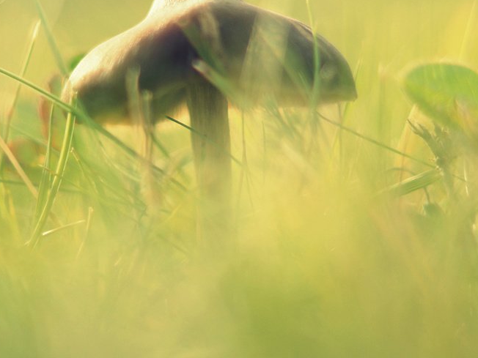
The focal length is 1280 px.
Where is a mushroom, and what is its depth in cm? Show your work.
Pixel: (207, 70)
Edge pixels: (67, 82), (346, 62)
Span in the image = sqrt((346 - 67)^2 + (82 - 62)^2) = 280 px
True span: about 3.5 cm
Depth = focal length * true span / span in the image = 1280 * 3.5 / 280 = 16.0 cm
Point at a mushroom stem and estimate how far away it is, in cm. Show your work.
Pixel: (210, 157)
Edge pixels: (206, 80), (215, 239)
Span in the image = sqrt((215 - 206)^2 + (239 - 80)^2) = 159 px
True span: about 2.0 cm
Depth = focal length * true span / span in the image = 1280 * 2.0 / 159 = 16.1 cm
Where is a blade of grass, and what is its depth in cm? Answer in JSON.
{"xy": [36, 89], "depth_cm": 15.2}
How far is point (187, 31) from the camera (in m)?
0.159
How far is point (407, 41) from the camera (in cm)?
17.5
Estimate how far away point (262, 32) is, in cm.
15.7
